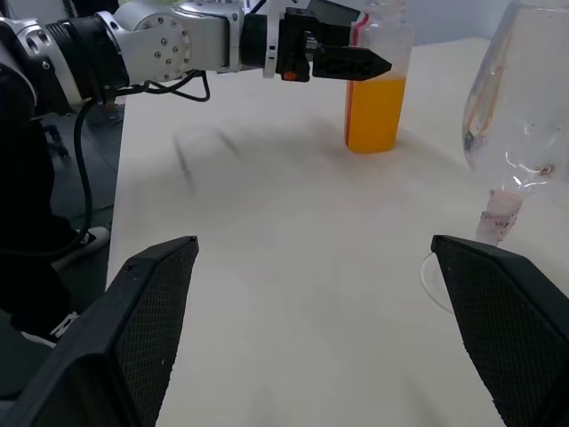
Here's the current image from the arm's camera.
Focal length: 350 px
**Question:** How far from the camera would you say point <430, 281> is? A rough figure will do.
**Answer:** 26 centimeters

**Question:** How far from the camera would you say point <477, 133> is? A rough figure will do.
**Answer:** 18 centimeters

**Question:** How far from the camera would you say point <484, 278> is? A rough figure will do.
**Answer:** 8 centimeters

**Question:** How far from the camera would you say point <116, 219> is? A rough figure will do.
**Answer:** 33 centimeters

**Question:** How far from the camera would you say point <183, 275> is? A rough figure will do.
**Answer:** 9 centimeters

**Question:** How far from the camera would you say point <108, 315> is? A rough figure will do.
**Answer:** 6 centimeters

